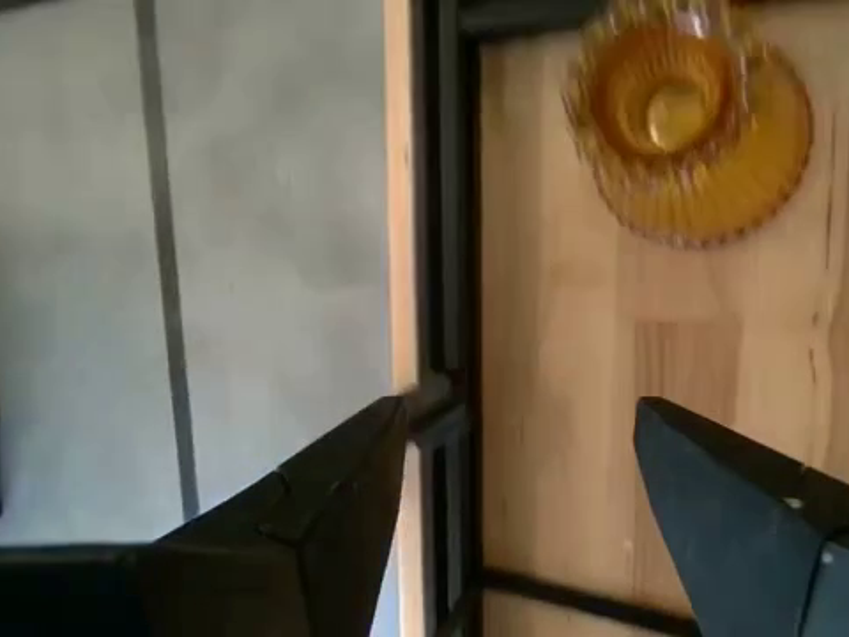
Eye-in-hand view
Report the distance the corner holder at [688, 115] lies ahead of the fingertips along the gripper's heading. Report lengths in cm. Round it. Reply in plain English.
Roughly 3 centimeters ahead of the tips.
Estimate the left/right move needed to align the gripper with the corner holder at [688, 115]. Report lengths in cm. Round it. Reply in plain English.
I'd say 3 centimeters right.
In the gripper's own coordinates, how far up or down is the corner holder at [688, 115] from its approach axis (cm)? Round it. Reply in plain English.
5 centimeters up in the wrist view.
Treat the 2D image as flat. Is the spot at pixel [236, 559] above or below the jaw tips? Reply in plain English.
In the 2D image, the spot at pixel [236, 559] is below the jaw tips.
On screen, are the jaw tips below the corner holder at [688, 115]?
Yes.
